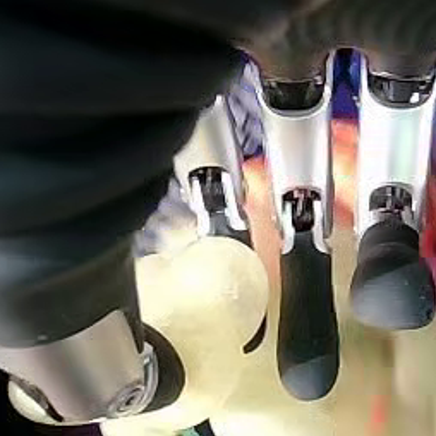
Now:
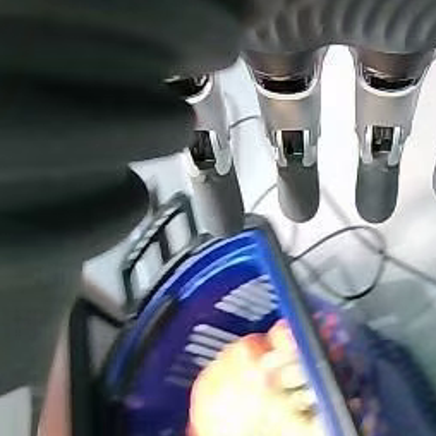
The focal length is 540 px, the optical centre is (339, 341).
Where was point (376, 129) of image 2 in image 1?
moved
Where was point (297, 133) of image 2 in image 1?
moved
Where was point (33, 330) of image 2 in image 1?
on the gripper
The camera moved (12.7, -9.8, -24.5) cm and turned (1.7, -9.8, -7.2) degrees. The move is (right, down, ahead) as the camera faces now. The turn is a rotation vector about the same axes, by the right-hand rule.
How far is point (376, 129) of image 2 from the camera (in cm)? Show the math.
Same point in image 1: it moved, so can't triangulate
Depth ≈ 15.1 cm
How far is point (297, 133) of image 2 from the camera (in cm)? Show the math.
Same point in image 1: it moved, so can't triangulate
Depth ≈ 14.4 cm
